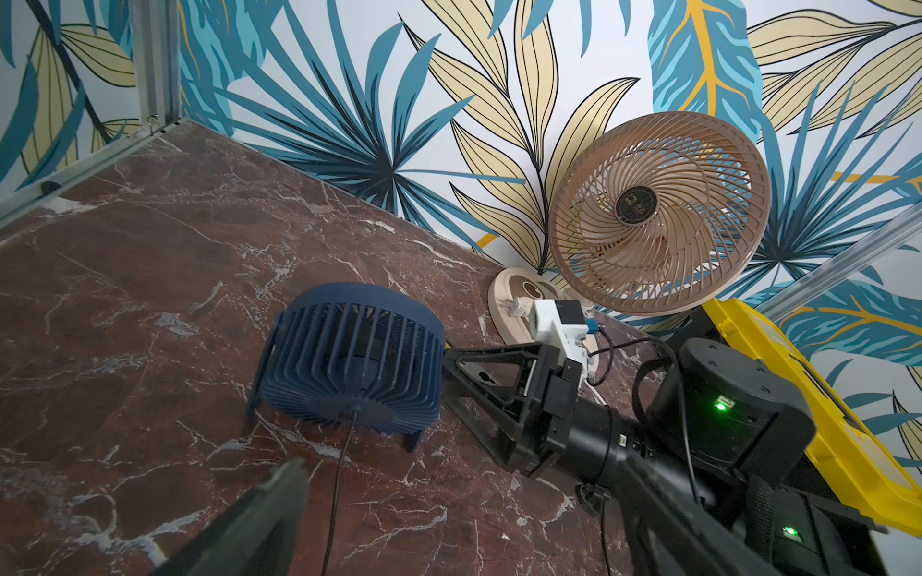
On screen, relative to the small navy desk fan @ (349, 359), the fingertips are lower.
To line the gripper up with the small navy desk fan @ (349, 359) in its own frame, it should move 2.8 inches left and 1.7 inches down.
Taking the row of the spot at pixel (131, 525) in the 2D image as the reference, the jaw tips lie above it.
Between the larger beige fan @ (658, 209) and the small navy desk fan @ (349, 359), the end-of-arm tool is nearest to the small navy desk fan.
